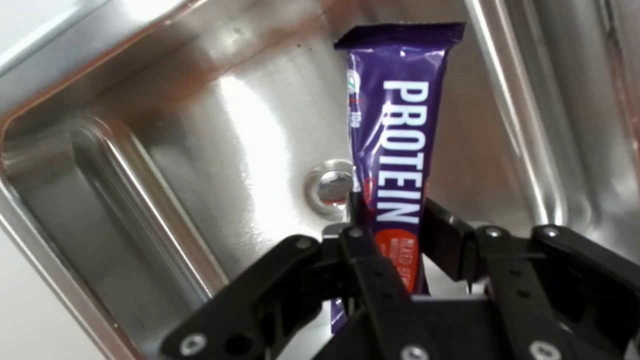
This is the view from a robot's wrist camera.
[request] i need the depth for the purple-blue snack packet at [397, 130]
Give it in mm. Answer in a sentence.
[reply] From where the picture was taken, the purple-blue snack packet at [397, 130] is about 132 mm away.
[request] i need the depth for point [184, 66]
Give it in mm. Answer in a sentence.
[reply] From where the picture was taken, point [184, 66] is about 333 mm away.
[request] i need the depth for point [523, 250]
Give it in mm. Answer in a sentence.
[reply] From where the picture was taken, point [523, 250] is about 116 mm away.
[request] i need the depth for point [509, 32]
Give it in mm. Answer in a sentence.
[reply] From where the picture was taken, point [509, 32] is about 280 mm away.
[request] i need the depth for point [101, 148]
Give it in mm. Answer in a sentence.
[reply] From where the picture was taken, point [101, 148] is about 343 mm away.
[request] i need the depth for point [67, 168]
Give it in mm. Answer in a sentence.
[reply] From where the picture was taken, point [67, 168] is about 316 mm away.
